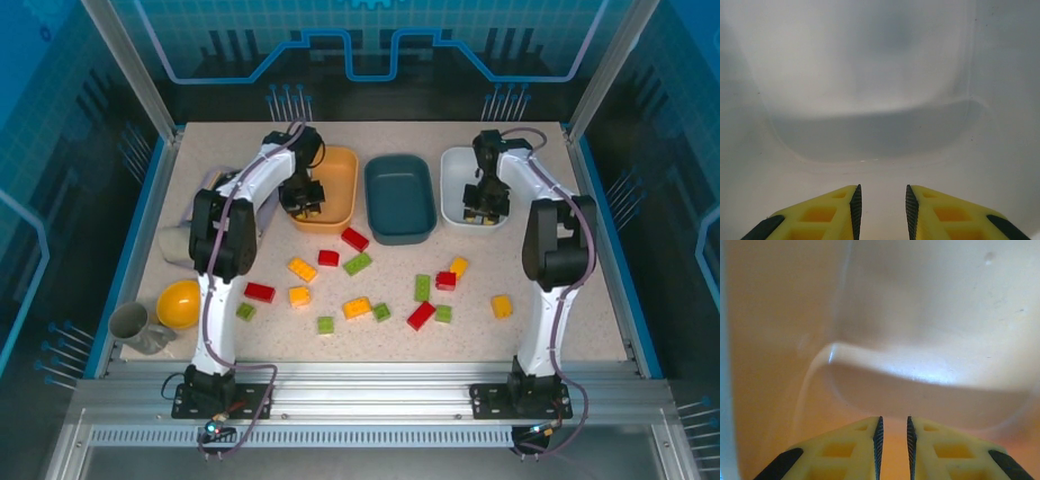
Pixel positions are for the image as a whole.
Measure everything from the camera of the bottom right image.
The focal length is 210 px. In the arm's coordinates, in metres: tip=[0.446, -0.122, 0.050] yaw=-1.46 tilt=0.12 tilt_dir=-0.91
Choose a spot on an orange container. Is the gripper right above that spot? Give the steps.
Orange container: at (936, 302)
Spot straight below the gripper: (890, 385)
Error right in the image ≈ 0.023 m
Error up in the image ≈ 0.048 m
Image right, in the arm's axes = (cos(yaw), sin(yaw)) = (cos(-1.46), sin(-1.46)) = (0.111, -0.994)
Image up, in the arm's axes = (-sin(yaw), cos(yaw)) = (0.994, 0.111)
Move = error right * image right + error up * image up = 0.023 * (0.111, -0.994) + 0.048 * (0.994, 0.111) = (0.050, -0.018) m
Goal = tip + move = (0.446, -0.122) + (0.050, -0.018) = (0.496, -0.140) m
Length of the move = sqrt(0.050^2 + (-0.018)^2) = 0.053 m
Lined up (within 0.02 m)? 0.053 >= 0.02, so no
